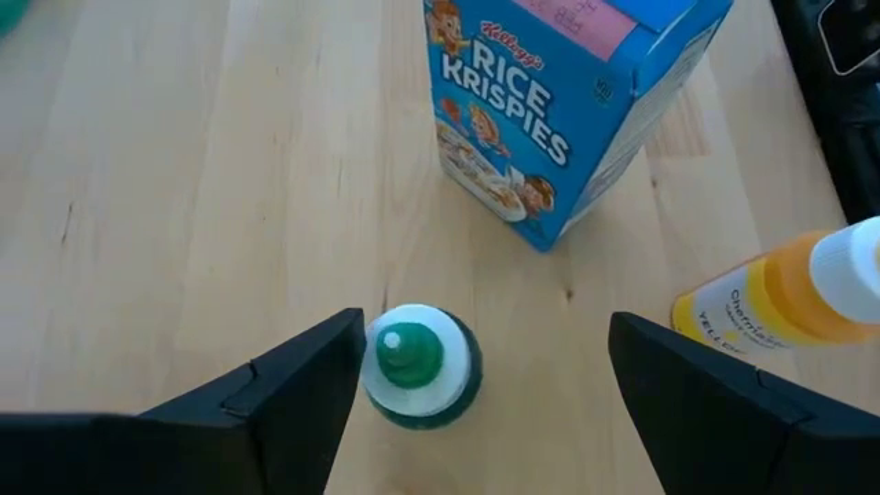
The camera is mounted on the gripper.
Q: Placing cropped thumbnails of the yellow-orange bottle at (784,297) and the small green-capped bottle at (417,365) side by side in their original left-to-right order, which would be at the right end, the small green-capped bottle at (417,365) or the yellow-orange bottle at (784,297)?
A: the yellow-orange bottle
Q: Sweeping your eyes across from the left edge, would the yellow-orange bottle at (784,297) be seen after or before the midpoint?
A: after
